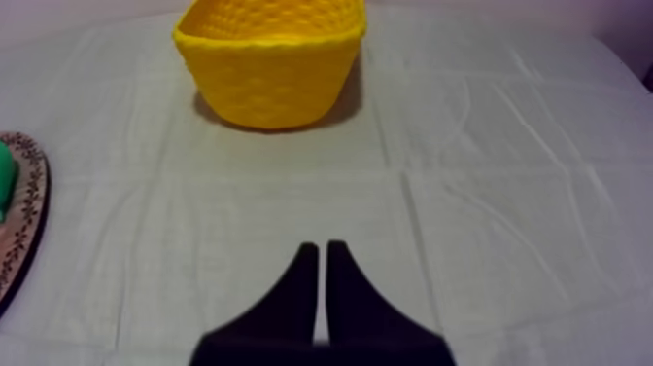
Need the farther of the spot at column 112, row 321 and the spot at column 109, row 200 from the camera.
spot at column 109, row 200
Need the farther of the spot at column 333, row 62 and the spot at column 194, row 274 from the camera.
spot at column 333, row 62
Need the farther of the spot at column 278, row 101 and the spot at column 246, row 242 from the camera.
spot at column 278, row 101
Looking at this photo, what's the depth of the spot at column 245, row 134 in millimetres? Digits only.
364
